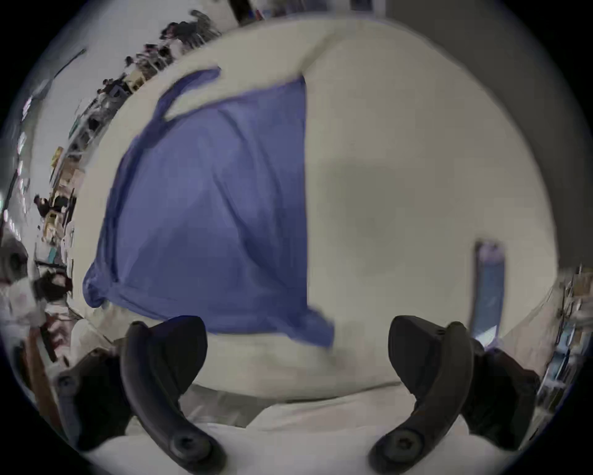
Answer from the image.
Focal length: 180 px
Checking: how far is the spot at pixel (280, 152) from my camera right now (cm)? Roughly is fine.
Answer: 24 cm
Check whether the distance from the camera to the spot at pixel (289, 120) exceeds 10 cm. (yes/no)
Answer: yes
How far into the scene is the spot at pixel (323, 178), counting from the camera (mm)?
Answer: 224 mm
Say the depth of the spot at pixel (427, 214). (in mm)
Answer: 201 mm
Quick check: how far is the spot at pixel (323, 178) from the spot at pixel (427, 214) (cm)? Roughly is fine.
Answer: 16 cm
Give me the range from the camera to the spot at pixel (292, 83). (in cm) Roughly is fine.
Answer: 26 cm
